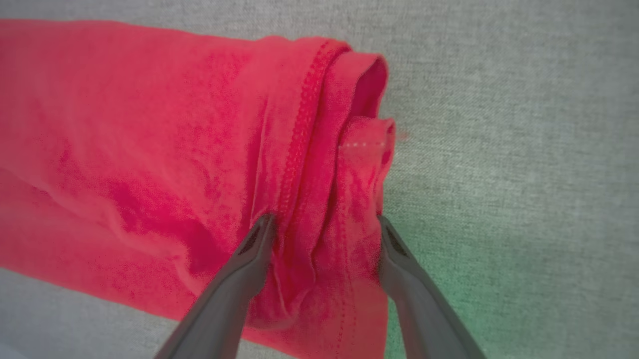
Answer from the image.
(1) Is the hem located at <364, 133> less than 0.046 metres away from where the picture was taken?
Solution: No
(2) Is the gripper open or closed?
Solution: Open
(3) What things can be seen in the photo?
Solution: A folded cloth, a fabric-like surface and two gripper fingers
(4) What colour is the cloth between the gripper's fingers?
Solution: Pinkish red
(5) Checking: how far is the spot at pixel <143, 316> from my camera right now? Reply in plain English.
Solution: From the viewpoint of this photo, the spot at pixel <143, 316> is 0.125 metres away.
